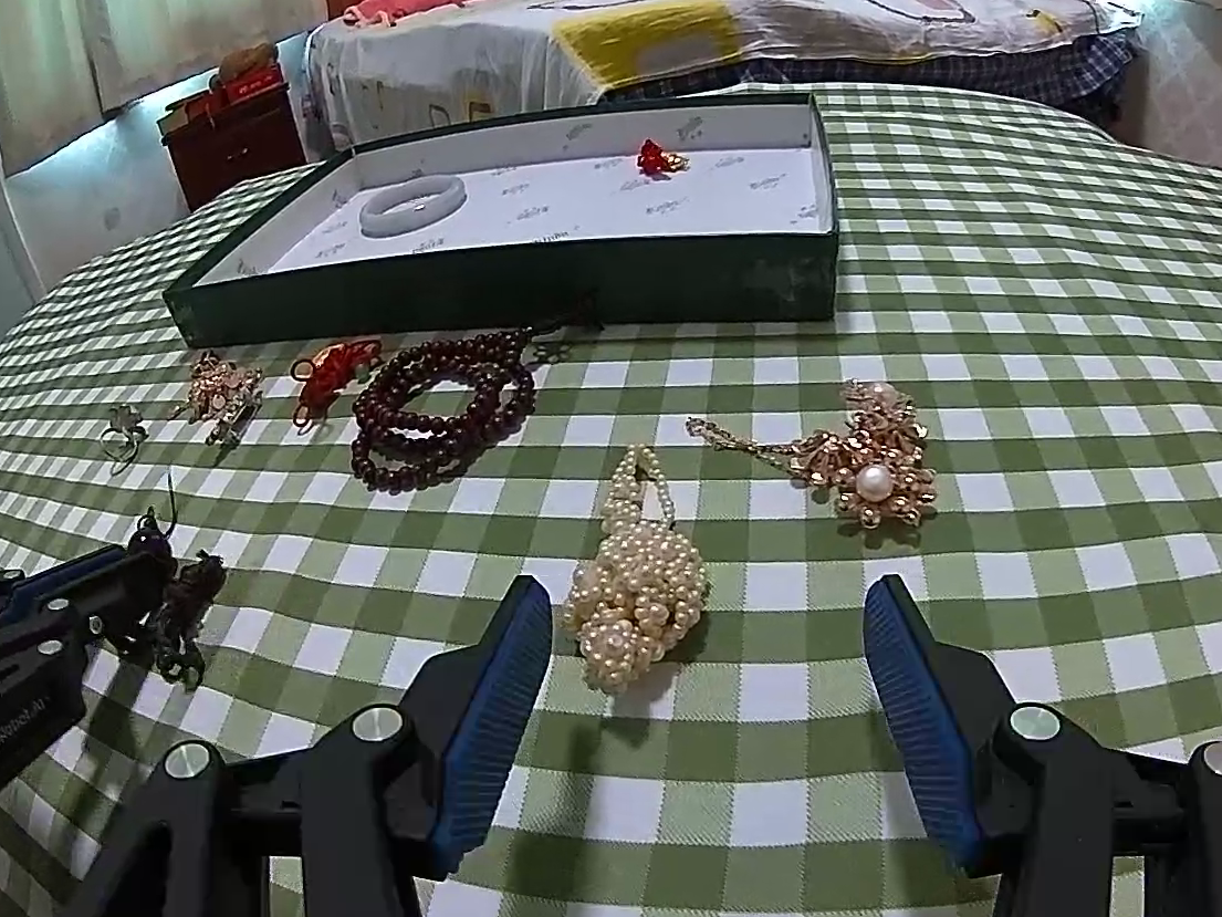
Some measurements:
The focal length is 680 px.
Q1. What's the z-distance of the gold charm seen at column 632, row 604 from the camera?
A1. Looks like 14.1 cm.

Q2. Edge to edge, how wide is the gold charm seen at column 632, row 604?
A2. Best guess: 2.5 cm.

